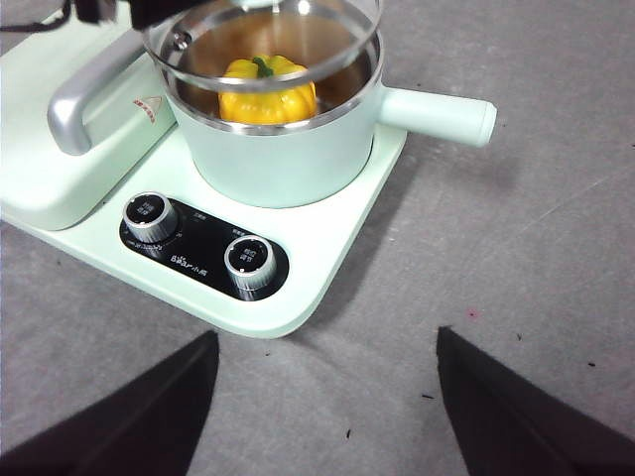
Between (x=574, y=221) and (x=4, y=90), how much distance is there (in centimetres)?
50.3

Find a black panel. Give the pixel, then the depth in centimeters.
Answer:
[203, 246], 32.7 centimeters

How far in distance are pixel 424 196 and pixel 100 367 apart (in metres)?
0.307

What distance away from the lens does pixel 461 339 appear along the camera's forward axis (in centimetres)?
11.2

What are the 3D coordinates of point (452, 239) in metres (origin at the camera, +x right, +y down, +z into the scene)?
(0.113, 0.003, 0.397)

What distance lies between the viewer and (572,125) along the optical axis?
47.0 centimetres

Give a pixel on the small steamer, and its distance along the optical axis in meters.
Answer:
[283, 138], 0.283 meters

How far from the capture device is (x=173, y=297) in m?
0.311

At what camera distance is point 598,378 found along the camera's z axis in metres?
0.331

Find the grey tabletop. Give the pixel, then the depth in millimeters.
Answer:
(536,227), 402 millimeters

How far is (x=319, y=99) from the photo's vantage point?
0.364 m

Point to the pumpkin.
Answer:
(268, 96)

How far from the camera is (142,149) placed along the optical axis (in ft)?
1.197

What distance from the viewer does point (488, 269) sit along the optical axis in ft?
1.248

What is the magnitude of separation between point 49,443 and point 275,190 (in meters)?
0.265

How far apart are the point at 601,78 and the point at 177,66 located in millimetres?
464

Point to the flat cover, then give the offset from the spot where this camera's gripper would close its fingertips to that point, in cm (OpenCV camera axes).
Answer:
(45,128), offset (-21.5, -11.3, 22.1)

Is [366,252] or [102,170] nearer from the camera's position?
[102,170]

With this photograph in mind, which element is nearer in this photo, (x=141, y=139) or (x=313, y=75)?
(x=313, y=75)

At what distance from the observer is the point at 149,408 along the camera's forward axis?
0.275 ft

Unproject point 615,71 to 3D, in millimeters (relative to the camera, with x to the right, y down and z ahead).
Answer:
(334, -190, 516)

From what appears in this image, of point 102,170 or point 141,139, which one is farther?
point 141,139
